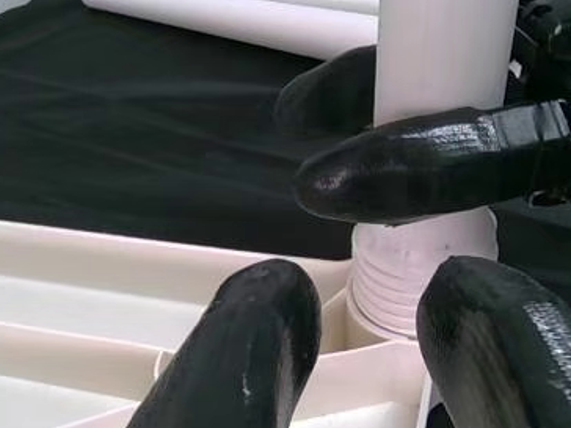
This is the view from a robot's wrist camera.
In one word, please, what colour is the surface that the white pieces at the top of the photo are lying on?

Black

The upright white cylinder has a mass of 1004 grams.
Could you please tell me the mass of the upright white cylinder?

The upright white cylinder has a mass of 1004 grams.

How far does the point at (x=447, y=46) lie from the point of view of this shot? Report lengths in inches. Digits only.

7

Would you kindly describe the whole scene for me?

Glossy black robotic fingers surround an upright white cylinder, which meets a ridged round piece at the corner of a white, ribbed plastic structure. Behind it is a dark cloth-like surface, with more white tube-like pieces lying near the top of the view.

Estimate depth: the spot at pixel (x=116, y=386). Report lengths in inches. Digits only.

9

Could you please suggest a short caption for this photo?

Robot gripper handling a white tube

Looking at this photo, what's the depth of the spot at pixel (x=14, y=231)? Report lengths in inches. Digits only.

11

